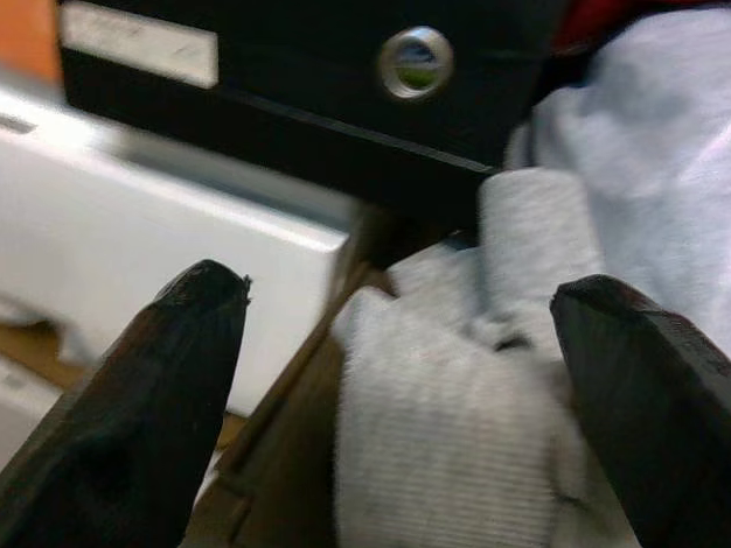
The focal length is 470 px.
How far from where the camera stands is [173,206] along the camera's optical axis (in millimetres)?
251

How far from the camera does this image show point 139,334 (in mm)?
68

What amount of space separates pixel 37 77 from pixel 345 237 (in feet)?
0.595

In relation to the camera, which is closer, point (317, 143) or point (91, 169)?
point (317, 143)

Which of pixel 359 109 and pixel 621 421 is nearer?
pixel 621 421

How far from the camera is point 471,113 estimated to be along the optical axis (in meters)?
0.169

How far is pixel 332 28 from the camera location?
0.169m

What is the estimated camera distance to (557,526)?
8.7 cm

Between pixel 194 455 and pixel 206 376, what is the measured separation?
0.013 m

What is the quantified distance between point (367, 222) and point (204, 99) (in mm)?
92

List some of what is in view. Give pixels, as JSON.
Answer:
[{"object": "grey clothes", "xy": [457, 423]}]

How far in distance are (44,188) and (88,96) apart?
0.089 m

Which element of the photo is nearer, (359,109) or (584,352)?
(584,352)

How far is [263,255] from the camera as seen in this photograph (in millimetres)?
250

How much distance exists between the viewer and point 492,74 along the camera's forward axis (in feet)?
0.531

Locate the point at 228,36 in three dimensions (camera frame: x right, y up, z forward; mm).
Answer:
(-54, 93, 182)

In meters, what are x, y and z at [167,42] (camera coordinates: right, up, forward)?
(-0.082, 0.096, 0.191)

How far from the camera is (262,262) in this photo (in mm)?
252
